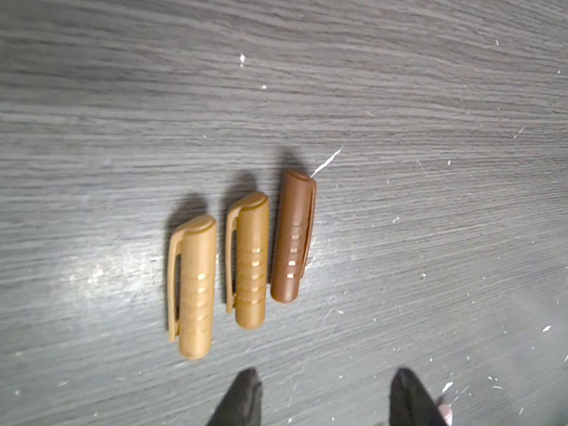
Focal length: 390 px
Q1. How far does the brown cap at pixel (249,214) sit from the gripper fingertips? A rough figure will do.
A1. 7cm.

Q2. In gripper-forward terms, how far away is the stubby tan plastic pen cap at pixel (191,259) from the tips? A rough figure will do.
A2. 5cm.

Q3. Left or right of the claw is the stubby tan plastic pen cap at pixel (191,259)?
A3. Left.

